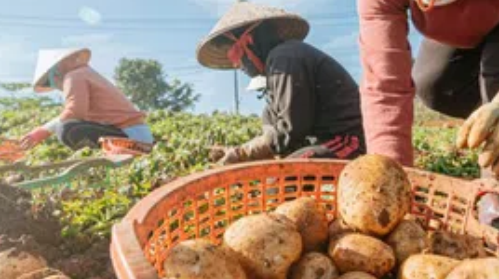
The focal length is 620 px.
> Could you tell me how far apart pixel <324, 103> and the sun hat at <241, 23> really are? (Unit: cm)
45 cm
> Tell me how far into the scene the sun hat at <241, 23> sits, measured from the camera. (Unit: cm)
244 cm
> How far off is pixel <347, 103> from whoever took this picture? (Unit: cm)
246 cm
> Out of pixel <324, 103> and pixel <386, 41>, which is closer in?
pixel <386, 41>
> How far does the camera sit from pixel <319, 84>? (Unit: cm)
244 cm
